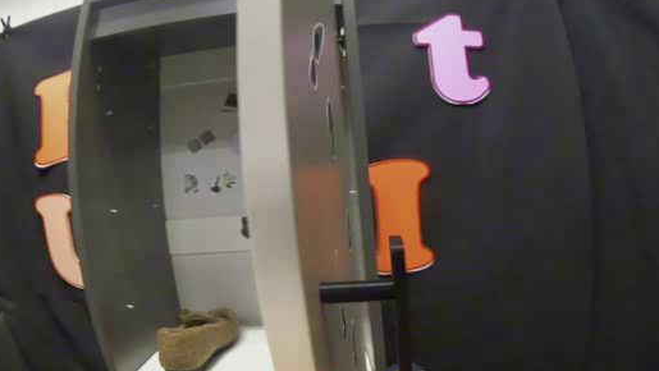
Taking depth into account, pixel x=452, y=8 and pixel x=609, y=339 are 107.0 cm apart.
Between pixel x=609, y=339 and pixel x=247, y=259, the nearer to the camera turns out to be pixel x=247, y=259.
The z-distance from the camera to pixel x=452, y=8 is 93.8 cm.
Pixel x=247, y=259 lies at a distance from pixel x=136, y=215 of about 21.7 cm.
